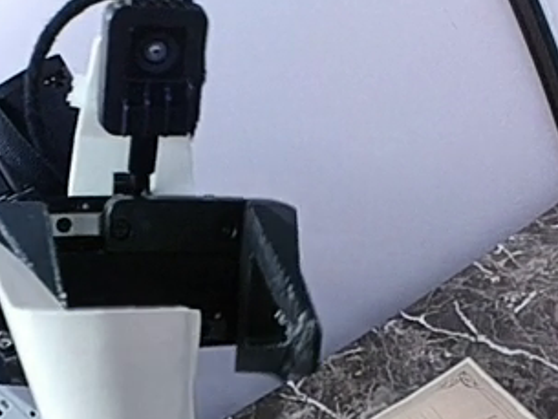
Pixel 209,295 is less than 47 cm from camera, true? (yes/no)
yes

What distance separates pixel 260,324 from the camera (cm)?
22.5 cm

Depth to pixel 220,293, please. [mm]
247 mm

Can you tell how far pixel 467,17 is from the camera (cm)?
78.3 cm

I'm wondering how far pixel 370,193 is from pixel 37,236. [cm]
61.2 cm

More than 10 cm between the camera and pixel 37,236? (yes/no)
yes

